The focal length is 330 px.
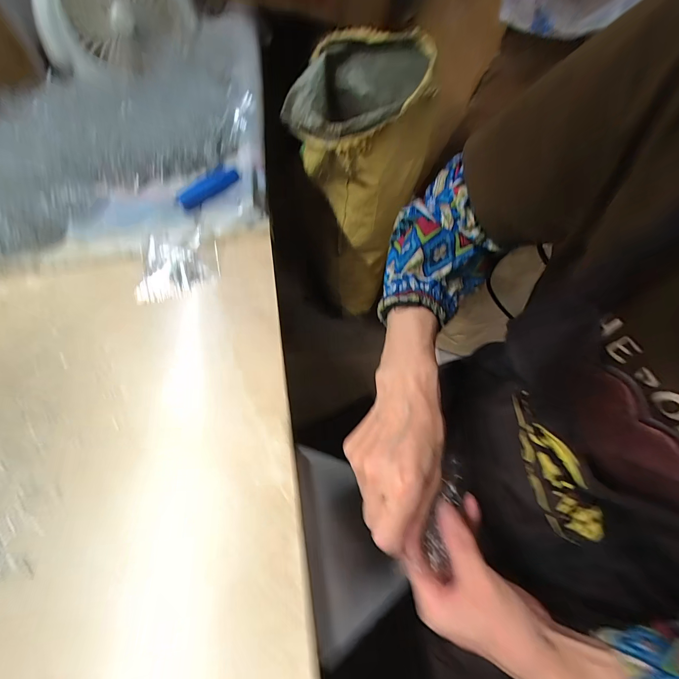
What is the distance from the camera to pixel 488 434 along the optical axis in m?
0.382

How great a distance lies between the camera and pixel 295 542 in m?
0.260

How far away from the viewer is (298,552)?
257 mm

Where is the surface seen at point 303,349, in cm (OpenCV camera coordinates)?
(-13.2, 3.8, 124.0)

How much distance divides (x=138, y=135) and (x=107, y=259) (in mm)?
235

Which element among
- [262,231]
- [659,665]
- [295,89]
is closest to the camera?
[659,665]

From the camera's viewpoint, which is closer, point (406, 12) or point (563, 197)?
point (563, 197)

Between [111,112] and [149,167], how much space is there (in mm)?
93

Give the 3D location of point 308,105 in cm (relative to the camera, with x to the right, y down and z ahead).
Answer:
(-7.3, -55.0, 78.9)

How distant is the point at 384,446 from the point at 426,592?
0.114 m

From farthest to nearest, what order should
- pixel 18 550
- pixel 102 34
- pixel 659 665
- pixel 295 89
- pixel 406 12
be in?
1. pixel 406 12
2. pixel 295 89
3. pixel 102 34
4. pixel 18 550
5. pixel 659 665

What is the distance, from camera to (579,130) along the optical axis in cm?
23.2

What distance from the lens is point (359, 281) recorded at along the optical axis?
1.032 metres

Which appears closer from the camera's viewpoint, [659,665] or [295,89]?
[659,665]

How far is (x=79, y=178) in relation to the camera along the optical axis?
1.601 feet

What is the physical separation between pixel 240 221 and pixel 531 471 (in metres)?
0.454

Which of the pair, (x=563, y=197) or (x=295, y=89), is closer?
(x=563, y=197)

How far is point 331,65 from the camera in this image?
0.742 meters

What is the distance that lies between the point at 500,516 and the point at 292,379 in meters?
0.993

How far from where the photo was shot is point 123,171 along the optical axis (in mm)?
510

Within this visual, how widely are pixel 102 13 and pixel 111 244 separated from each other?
46.4 centimetres

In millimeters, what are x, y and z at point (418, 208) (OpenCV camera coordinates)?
(82, -136, 347)

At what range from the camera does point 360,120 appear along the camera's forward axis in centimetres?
61.1
